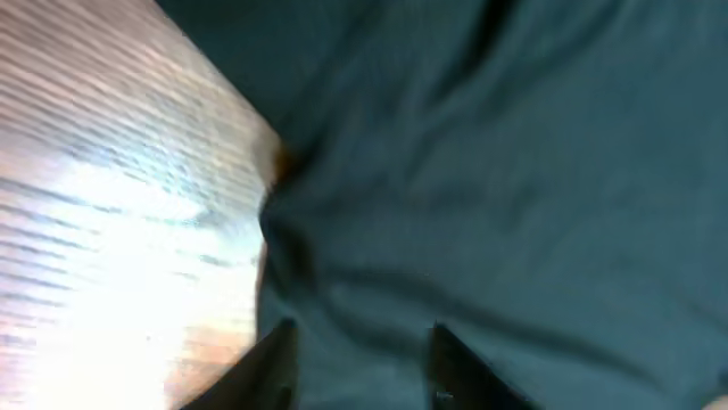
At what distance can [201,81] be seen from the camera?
0.115 meters

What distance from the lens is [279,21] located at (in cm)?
11.1

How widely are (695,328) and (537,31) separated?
326mm

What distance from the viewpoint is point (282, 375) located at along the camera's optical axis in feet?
0.252

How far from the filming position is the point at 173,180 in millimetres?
129

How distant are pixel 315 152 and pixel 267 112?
0.023 metres

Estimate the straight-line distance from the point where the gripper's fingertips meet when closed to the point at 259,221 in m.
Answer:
0.071

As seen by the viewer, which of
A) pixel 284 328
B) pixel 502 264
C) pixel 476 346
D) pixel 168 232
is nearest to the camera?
pixel 284 328

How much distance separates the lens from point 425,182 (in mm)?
158

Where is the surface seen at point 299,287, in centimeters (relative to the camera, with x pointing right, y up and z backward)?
(-3.0, -3.7, -16.7)

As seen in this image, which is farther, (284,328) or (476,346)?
(476,346)

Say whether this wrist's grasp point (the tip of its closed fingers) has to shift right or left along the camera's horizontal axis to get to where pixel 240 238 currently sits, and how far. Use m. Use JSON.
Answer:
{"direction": "left", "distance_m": 0.049}

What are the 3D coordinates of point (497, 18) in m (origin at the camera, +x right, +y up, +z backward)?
(0.047, 0.066, -0.130)

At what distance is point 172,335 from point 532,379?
24.9cm

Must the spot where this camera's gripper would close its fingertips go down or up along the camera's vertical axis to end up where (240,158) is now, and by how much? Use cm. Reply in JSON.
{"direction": "up", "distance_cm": 5.1}

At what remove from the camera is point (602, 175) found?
0.613ft

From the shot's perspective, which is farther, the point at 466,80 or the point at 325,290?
the point at 325,290

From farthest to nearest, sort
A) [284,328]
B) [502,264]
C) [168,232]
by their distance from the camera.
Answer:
1. [502,264]
2. [168,232]
3. [284,328]

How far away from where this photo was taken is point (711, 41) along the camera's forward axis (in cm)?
16.4

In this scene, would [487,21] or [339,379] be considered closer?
[487,21]

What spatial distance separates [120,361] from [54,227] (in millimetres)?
72

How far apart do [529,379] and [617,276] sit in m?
0.100

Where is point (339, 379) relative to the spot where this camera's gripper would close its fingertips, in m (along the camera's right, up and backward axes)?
(-0.014, -0.064, -0.112)

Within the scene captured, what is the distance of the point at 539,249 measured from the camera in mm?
202

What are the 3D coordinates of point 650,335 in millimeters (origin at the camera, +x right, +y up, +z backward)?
(229, -104, -294)

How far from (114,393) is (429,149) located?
182 millimetres

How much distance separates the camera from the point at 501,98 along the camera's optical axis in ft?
0.484
